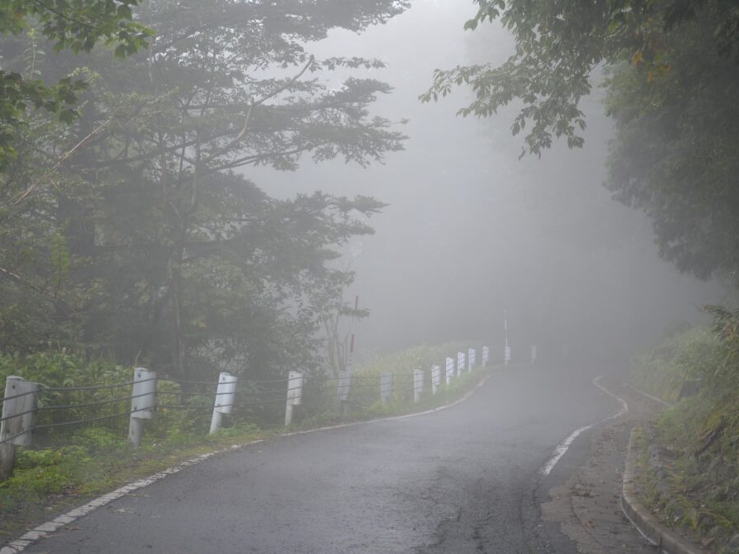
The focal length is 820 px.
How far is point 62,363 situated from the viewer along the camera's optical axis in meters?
12.1

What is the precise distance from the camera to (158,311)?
18944 mm

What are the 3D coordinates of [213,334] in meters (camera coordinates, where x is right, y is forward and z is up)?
(-3.61, 19.02, -1.33)

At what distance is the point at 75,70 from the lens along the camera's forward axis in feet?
39.9

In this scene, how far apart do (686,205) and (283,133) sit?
10317mm

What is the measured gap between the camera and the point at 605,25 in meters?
10.4

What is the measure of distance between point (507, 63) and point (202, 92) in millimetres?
9649

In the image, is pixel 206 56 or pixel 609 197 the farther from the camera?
pixel 609 197

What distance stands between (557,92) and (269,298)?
10.3 metres

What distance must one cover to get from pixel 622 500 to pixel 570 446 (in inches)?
190

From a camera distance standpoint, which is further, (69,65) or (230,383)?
(69,65)

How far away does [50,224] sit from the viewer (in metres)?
15.0

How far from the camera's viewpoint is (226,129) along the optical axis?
20313mm

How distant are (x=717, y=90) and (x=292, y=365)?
12.0 meters

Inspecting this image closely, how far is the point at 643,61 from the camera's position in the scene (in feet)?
37.8

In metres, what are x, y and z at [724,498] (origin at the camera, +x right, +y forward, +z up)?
(3.48, 8.03, -2.17)

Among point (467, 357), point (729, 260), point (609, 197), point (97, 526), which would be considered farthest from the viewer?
point (609, 197)

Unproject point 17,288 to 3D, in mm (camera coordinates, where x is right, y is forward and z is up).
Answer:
(-6172, 14411, -196)

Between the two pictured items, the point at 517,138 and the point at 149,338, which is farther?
the point at 517,138

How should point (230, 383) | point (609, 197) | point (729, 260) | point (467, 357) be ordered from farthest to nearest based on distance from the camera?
point (609, 197), point (467, 357), point (729, 260), point (230, 383)

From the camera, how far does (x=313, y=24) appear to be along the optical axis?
797 inches

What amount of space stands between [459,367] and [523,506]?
21696 millimetres

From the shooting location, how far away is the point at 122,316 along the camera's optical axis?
18.4 meters
